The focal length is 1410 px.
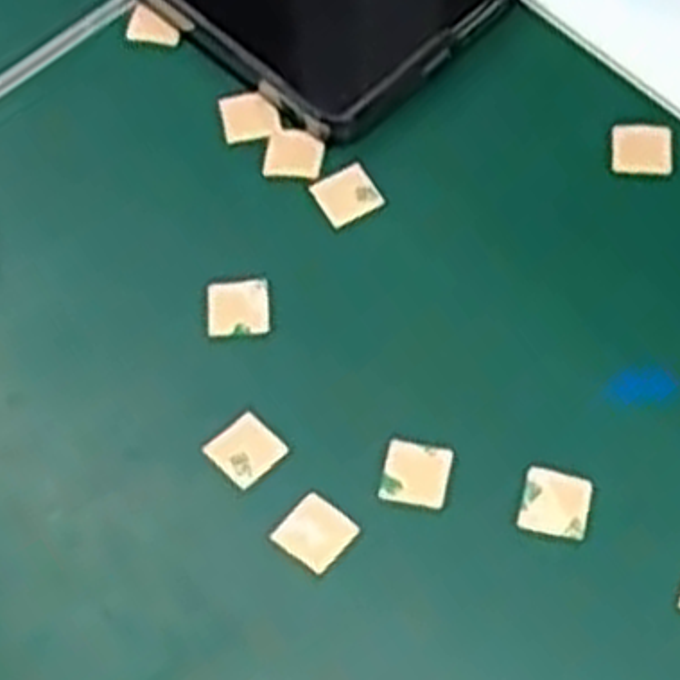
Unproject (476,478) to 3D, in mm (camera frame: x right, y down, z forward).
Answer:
(33, 33, 336)

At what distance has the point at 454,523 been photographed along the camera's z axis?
331mm

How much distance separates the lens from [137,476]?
346 millimetres

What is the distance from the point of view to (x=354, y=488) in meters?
0.34

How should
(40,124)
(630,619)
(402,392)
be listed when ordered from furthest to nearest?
(40,124)
(402,392)
(630,619)

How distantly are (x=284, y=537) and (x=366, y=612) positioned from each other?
2.7cm

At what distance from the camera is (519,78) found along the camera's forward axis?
0.39 m

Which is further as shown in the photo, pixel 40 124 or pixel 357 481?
pixel 40 124

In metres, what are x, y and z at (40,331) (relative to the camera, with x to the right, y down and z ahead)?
(-0.077, -0.002, 0.365)

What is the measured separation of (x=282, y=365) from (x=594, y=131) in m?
0.11

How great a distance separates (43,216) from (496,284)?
12.4cm

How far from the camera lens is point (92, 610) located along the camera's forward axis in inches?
12.80

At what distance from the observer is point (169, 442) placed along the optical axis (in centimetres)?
34.8

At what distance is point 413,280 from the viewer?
36.7 cm

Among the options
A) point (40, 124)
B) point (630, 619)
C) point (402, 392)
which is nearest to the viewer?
point (630, 619)

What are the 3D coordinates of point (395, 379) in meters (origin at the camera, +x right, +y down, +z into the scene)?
(0.014, 0.010, 0.353)

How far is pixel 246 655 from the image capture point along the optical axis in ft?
1.04

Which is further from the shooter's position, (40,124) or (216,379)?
(40,124)

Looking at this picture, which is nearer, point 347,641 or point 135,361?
point 347,641

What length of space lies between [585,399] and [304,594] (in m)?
0.08

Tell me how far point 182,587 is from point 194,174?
11.8 cm

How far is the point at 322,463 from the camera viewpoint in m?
0.34
